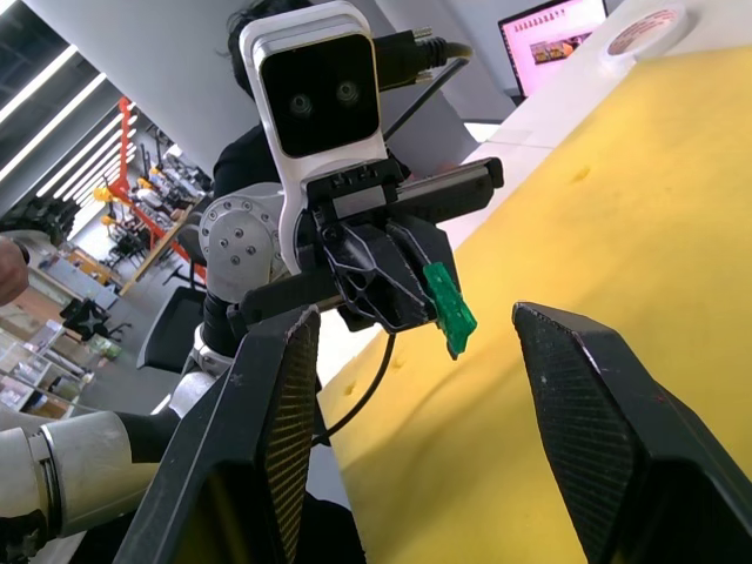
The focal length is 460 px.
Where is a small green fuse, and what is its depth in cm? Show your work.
Location: (449, 308)
Edges: (433, 263), (466, 344)
Span in the image = sqrt((466 - 433)^2 + (344 - 263)^2) = 87 px
Real span: about 2.2 cm
Distance from the camera = focal length * real span / span in the image = 460 * 2.2 / 87 = 11.6 cm
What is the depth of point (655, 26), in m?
0.529
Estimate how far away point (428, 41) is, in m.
0.180
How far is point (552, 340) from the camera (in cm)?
8.5
